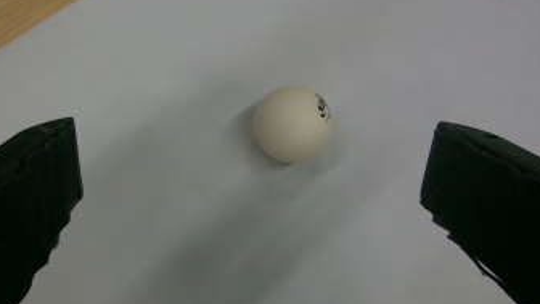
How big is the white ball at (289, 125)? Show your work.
Actual span ≈ 3.8 cm
Edge pixels: (254, 125), (331, 125)
Span in the image = 331 − 254 = 77 px
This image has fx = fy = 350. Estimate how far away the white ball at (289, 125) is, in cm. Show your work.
Depth = focal length × actual span ÷ span in the image = 350 × 3.8 ÷ 77 = 17.3 cm
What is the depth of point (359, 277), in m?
0.169
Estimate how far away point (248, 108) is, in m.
0.210
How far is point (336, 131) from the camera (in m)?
0.200
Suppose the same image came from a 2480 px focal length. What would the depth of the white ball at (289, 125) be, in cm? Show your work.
Depth = focal length × actual span ÷ span in the image = 2480 × 3.8 ÷ 77 = 122.4 cm
